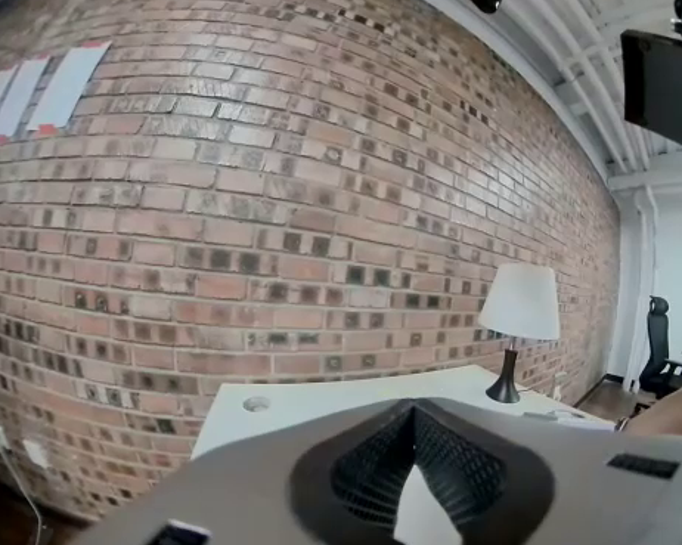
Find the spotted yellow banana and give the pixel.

Not in this picture

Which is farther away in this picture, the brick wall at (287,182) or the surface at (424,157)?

surface at (424,157)

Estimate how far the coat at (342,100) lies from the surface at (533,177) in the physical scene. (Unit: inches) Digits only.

No coat in this image

